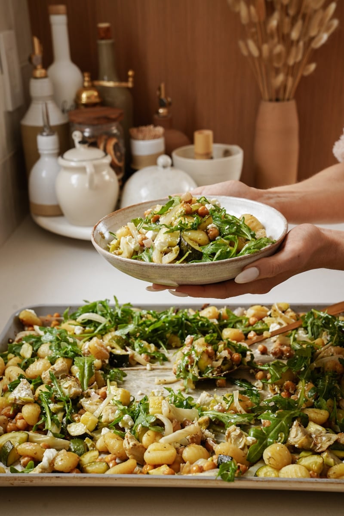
| the white ceramic bottle near (36, 111) measured length (m) | 0.23 |
| distance from the white ceramic bottle near (36, 111) to the glass jar near (102, 132) (m) | 0.11 |
| the glass jar near (102, 132) longest dimension (m) | 0.13 |
| the ceramic bowl near (188, 270) end-to-end length (m) | 0.20 |
| the terracotta vase near (276, 144) z-depth (m) | 1.60 |
| grip width for the terracotta vase near (276, 144) (m) | 0.07 |
| the ceramic sugar bowl near (86, 183) - width (m) | 0.09 |
| the ceramic sugar bowl near (86, 183) observed depth (m) | 1.43 |
